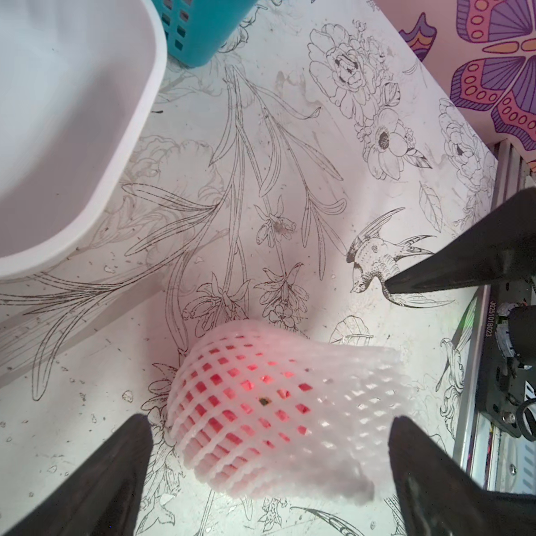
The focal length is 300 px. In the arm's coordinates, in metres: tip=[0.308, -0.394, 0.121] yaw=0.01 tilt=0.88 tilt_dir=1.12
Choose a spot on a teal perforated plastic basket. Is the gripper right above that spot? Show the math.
Teal perforated plastic basket: at (198, 23)
Spot straight below the gripper: (229, 413)
Gap right in the picture ≈ -0.025 m
Gap up in the picture ≈ 0.203 m
Picture right, in the arm's axes = (cos(yaw), sin(yaw)) = (cos(0.01), sin(0.01)) = (1.000, 0.010)
Picture up, in the arm's axes = (-sin(yaw), cos(yaw)) = (-0.010, 1.000)
Move = gap right × picture right + gap up × picture up = -0.025 × (1.000, 0.010) + 0.203 × (-0.010, 1.000) = (-0.027, 0.203) m
Target = tip + move = (0.308, -0.394) + (-0.027, 0.203) = (0.281, -0.191) m
Distance to move = √((-0.027)² + 0.203²) = 0.205 m
Lined up (within 0.02 m)? 0.205 ≥ 0.02, so no
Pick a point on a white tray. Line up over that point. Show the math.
White tray: at (8, 92)
Spot straight below the gripper: (229, 413)
Gap right in the picture ≈ -0.117 m
Gap up in the picture ≈ 0.158 m
Picture right, in the arm's axes = (cos(yaw), sin(yaw)) = (cos(0.01), sin(0.01)) = (1.000, 0.010)
Picture up, in the arm's axes = (-sin(yaw), cos(yaw)) = (-0.010, 1.000)
Move = gap right × picture right + gap up × picture up = -0.117 × (1.000, 0.010) + 0.158 × (-0.010, 1.000) = (-0.119, 0.157) m
Target = tip + move = (0.308, -0.394) + (-0.119, 0.157) = (0.189, -0.237) m
Distance to move = √((-0.119)² + 0.157²) = 0.197 m
Lined up before moving (within 0.02 m)? 0.197 ≥ 0.02, so no
